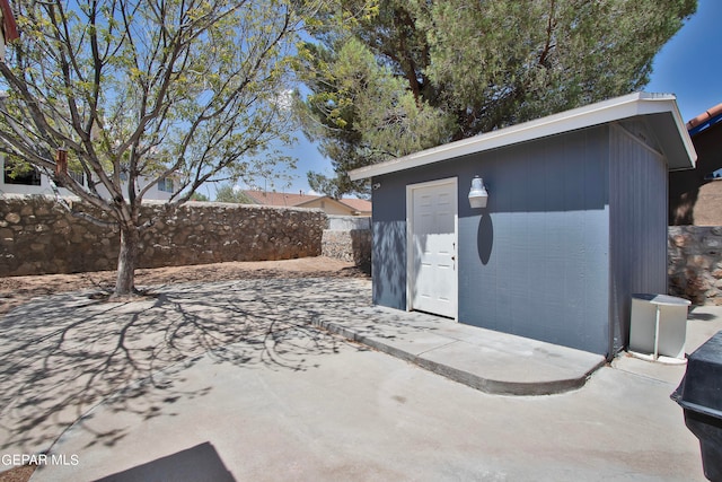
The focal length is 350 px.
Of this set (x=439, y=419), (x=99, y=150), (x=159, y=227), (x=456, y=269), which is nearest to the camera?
(x=439, y=419)

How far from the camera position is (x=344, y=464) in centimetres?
212

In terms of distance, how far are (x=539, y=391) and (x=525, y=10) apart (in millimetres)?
6460

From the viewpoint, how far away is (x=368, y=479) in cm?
199

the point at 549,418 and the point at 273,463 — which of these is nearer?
the point at 273,463

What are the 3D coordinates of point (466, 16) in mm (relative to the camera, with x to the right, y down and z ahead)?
(1934, -4116, 6352)

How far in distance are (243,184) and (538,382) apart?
23.5 ft

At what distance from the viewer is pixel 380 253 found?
615cm

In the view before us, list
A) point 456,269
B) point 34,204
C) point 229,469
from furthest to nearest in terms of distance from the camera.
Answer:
point 34,204 → point 456,269 → point 229,469

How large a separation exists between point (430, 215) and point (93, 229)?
8.49m

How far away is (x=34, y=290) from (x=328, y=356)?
7113 millimetres

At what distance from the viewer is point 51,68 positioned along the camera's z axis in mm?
5637

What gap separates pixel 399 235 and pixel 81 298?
616 centimetres

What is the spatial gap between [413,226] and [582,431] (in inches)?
144

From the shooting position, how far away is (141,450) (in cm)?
225

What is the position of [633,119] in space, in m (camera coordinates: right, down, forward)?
(3.15, -1.41, 4.00)

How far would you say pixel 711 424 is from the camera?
1.35m

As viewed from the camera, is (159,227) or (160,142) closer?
(160,142)

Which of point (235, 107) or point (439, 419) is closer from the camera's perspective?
point (439, 419)

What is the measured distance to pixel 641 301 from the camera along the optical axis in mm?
3781

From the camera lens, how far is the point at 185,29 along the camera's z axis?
5168 millimetres

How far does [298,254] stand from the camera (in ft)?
43.9

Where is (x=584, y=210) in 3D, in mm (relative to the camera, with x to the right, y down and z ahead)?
(2391, -325, 3699)
